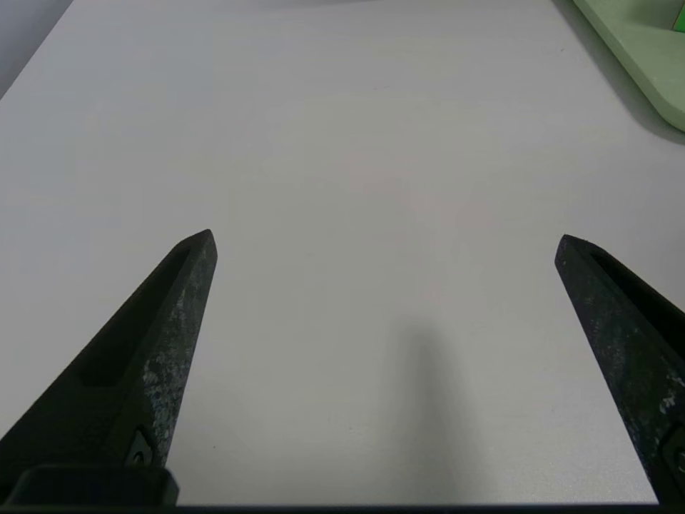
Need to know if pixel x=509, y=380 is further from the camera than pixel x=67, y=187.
nope
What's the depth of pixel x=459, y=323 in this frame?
0.178 m
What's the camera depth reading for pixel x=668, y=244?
0.189 m
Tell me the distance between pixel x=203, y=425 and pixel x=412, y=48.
0.252 m
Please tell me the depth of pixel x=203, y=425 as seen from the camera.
0.165 m
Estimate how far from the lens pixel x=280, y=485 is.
0.151 m
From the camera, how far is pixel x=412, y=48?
0.294 m
